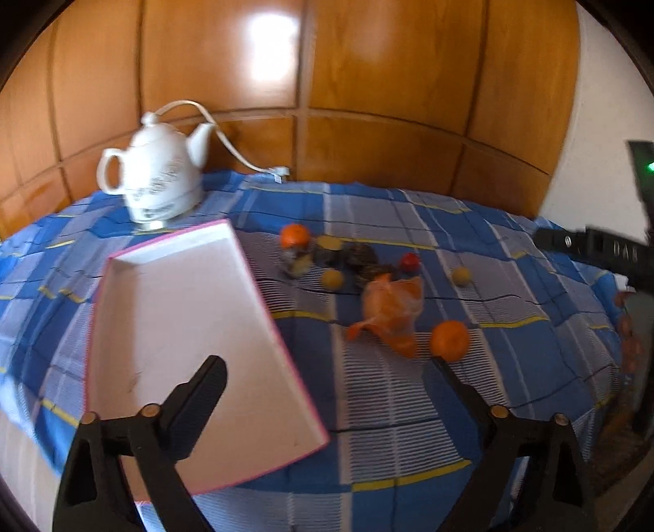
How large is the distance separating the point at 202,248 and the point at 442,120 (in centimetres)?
54.3

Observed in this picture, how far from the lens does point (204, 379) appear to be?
8.5 centimetres

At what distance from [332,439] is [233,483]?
3.17 inches

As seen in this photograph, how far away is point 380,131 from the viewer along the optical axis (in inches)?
17.91

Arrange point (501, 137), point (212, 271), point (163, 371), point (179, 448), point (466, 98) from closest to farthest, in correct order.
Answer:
point (179, 448), point (163, 371), point (212, 271), point (466, 98), point (501, 137)

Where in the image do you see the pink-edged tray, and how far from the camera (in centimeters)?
(176, 311), 23.1 centimeters

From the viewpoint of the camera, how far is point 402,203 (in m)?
0.471

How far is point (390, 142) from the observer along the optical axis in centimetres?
47.3

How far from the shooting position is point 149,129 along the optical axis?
0.908ft

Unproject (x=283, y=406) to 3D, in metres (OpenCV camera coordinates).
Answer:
(-0.032, 0.094, 0.176)

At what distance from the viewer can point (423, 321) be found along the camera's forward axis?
10.24 inches

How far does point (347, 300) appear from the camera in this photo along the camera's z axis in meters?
0.273

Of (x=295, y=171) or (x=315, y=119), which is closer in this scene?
(x=315, y=119)

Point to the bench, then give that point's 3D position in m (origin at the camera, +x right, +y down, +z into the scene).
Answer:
(511, 368), at (0.206, 0.092, 0.210)

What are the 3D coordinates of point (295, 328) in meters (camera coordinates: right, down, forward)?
(-0.027, 0.040, 0.228)

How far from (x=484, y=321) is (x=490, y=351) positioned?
4.6cm

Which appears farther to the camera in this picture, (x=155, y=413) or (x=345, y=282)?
(x=345, y=282)

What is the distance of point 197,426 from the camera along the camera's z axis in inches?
2.91

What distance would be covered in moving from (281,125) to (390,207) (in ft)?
0.932
